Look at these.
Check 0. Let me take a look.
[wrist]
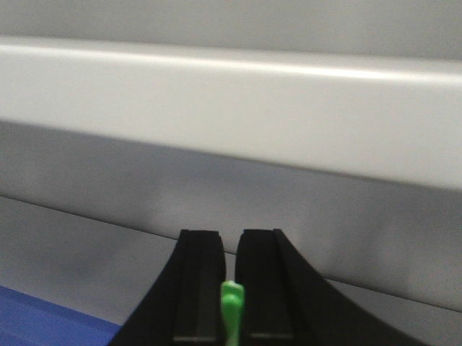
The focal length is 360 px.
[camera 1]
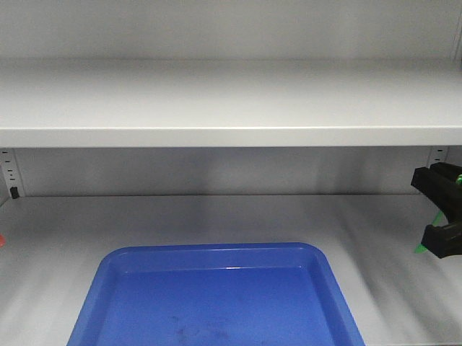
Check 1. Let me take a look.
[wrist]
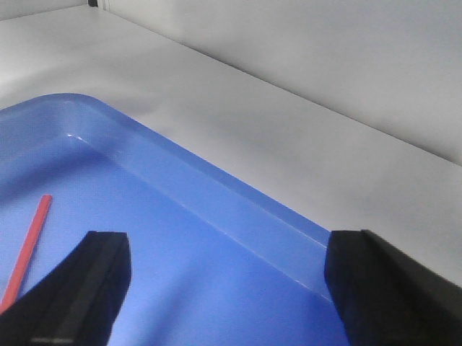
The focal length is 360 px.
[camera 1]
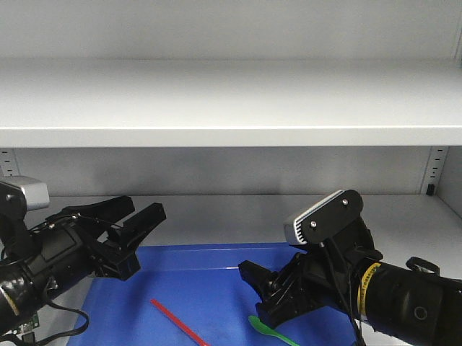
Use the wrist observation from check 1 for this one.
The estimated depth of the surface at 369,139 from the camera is 34.2 cm.
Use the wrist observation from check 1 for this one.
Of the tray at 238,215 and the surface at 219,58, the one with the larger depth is the surface at 219,58.
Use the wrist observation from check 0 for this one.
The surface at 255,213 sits 45.3 cm from the camera.
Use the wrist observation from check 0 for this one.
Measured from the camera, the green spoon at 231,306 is 8.4 cm away.
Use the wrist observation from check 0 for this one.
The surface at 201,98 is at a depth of 8.3 cm.
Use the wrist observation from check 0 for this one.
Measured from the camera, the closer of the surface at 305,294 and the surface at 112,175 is the surface at 305,294.
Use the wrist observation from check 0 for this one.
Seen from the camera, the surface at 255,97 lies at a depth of 7.9 cm.
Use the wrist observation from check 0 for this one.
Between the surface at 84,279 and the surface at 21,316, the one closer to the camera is the surface at 21,316.
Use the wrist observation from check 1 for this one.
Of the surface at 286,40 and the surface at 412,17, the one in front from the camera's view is the surface at 412,17.
